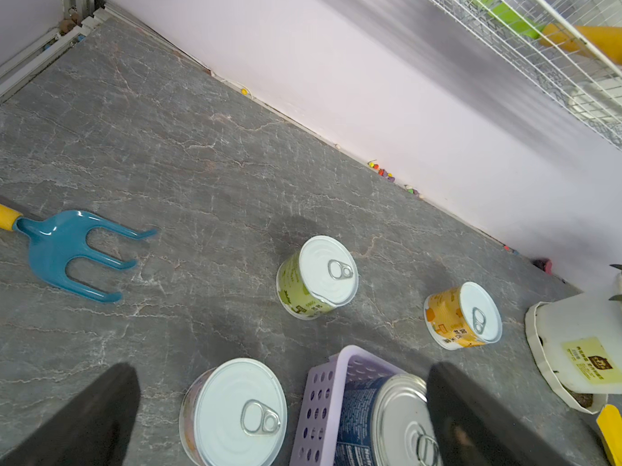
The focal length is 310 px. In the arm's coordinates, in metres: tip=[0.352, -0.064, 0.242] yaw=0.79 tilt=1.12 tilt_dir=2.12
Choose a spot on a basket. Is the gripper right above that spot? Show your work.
Basket: pixel (353, 364)
Spot straight below the gripper: (163, 409)
Error right in the picture ≈ 0.156 m
Error up in the picture ≈ 0.033 m
Picture right, in the arm's axes = (cos(yaw), sin(yaw)) = (cos(0.79), sin(0.79)) = (0.704, 0.710)
Picture up, in the arm's axes = (-sin(yaw), cos(yaw)) = (-0.710, 0.704)
Move = error right × picture right + error up × picture up = 0.156 × (0.704, 0.710) + 0.033 × (-0.710, 0.704) = (0.086, 0.134) m
Goal = tip + move = (0.352, -0.064) + (0.086, 0.134) = (0.438, 0.070) m
Length of the move = √(0.086² + 0.134²) = 0.159 m
Lined up (within 0.02 m)? 0.159 ≥ 0.02, so no
